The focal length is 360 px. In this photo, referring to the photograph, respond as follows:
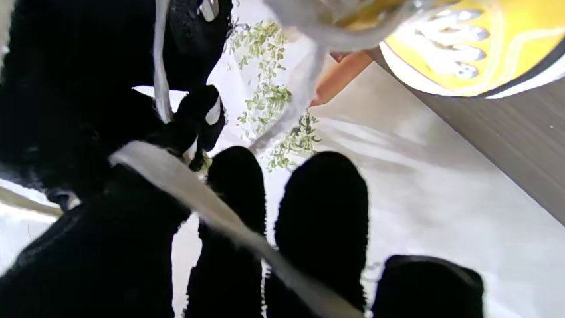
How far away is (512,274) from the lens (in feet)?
1.381

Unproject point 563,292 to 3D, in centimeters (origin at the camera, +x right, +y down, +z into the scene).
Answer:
(27.5, 13.4, 40.4)

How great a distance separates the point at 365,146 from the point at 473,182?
0.413 feet

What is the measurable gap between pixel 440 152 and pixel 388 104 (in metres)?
0.088

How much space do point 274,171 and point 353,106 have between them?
0.142 m

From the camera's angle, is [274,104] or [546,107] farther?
[274,104]

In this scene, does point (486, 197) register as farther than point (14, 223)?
No

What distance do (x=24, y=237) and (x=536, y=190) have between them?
0.887m

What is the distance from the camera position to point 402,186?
47.9 cm

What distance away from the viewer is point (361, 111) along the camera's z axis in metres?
0.520

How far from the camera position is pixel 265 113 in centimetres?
57.7

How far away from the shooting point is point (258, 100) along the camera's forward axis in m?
0.587

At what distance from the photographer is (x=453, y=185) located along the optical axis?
0.457 m

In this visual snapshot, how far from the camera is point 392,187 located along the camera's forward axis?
0.484 m

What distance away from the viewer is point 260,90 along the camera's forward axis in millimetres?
589

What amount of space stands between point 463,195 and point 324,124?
192mm

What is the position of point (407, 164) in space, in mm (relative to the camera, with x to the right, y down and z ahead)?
(150, 9, 482)

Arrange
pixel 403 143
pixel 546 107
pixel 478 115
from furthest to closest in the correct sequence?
pixel 403 143, pixel 478 115, pixel 546 107

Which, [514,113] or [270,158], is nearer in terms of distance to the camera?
[514,113]

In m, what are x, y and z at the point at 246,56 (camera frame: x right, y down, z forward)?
(-0.062, -0.167, 0.609)

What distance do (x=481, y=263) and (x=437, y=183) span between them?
98 mm

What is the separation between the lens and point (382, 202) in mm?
486

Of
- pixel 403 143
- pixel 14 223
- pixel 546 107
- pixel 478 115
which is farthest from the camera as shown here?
pixel 14 223
